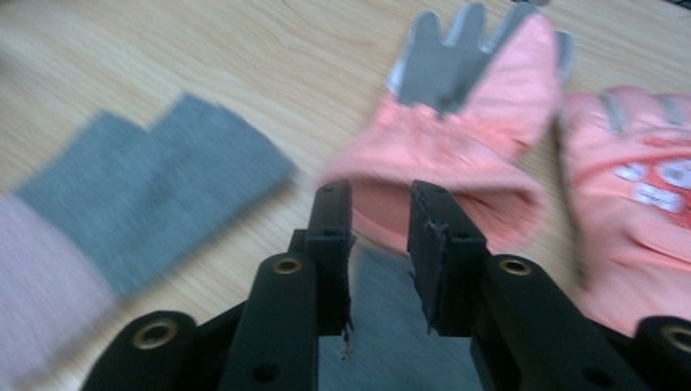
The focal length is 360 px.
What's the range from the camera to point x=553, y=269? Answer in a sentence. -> The distance between the lens and point x=553, y=269 is 18.5 centimeters.
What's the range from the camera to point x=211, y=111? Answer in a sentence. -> The distance between the lens and point x=211, y=111 is 21.0 centimeters.
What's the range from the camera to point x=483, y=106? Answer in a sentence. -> The distance between the lens and point x=483, y=106 is 18.4 centimeters.
